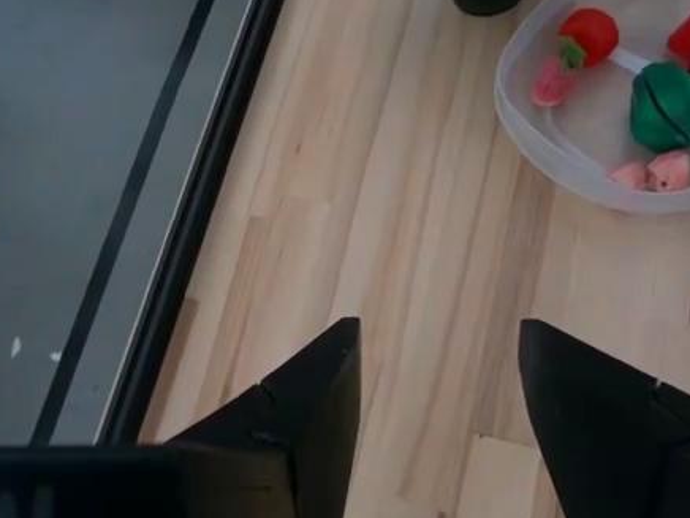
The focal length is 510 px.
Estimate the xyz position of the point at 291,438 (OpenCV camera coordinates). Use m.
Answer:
(-0.006, 0.021, 0.061)

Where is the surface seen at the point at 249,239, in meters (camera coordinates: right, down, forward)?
(-0.077, -0.016, 0.429)

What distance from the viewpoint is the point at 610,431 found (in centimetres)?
6.8

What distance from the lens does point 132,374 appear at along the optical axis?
1.363 feet

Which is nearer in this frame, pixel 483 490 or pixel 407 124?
pixel 483 490

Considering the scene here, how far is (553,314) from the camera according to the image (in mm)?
321

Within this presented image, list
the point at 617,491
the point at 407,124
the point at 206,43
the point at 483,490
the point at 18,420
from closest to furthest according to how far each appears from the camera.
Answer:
the point at 617,491 → the point at 483,490 → the point at 407,124 → the point at 18,420 → the point at 206,43

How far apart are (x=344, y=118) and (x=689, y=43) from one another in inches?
9.99

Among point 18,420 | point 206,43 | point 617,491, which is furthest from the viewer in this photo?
point 206,43

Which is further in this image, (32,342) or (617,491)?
(32,342)

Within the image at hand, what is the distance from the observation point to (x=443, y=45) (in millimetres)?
415

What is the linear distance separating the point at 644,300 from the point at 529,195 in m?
0.10

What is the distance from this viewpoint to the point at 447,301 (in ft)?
1.15

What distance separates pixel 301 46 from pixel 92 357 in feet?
4.52

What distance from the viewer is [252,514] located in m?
0.05

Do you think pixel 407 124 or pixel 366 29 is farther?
pixel 366 29

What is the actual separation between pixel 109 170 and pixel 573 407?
190.3 centimetres

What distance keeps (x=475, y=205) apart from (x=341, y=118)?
0.14 metres

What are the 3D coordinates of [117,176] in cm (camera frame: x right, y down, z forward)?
(-73.7, -27.0, 174.8)

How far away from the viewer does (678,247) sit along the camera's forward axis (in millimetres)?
303

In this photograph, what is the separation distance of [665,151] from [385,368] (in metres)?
0.23

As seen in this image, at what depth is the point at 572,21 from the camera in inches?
13.14

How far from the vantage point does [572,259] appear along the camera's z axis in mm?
326
